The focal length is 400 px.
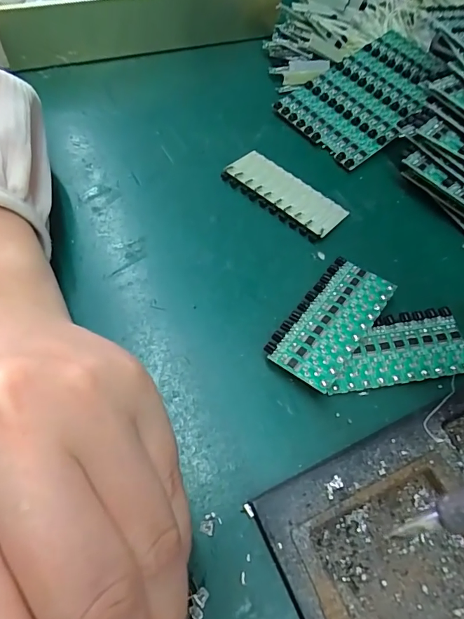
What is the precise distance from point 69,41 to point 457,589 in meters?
0.399

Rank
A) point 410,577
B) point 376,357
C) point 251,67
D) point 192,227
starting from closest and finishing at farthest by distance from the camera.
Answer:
1. point 410,577
2. point 376,357
3. point 192,227
4. point 251,67

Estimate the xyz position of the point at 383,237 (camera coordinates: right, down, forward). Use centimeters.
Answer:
(9.4, -4.5, 25.2)

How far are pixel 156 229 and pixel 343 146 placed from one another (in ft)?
0.479

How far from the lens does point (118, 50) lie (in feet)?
1.046

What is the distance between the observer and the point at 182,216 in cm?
25.0

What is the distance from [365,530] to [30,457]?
14.2cm

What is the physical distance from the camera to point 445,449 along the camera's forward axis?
180 millimetres

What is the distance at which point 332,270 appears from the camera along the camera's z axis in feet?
0.756

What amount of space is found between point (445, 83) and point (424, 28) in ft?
0.497

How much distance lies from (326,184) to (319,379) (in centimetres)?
14.2

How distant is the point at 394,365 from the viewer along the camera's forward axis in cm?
20.6

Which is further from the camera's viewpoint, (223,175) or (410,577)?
(223,175)

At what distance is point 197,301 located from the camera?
0.220 meters

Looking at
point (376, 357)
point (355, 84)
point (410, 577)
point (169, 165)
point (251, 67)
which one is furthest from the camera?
point (251, 67)

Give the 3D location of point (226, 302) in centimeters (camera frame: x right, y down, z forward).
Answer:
(-0.3, -0.4, 22.1)

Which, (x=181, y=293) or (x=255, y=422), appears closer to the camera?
(x=255, y=422)

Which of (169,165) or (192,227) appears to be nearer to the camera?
(192,227)

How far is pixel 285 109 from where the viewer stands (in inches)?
11.74

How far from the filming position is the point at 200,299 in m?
0.222

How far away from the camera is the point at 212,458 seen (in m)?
0.183

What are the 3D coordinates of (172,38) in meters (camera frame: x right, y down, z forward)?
(-0.048, -0.218, 0.325)

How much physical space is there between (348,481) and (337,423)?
0.030 metres
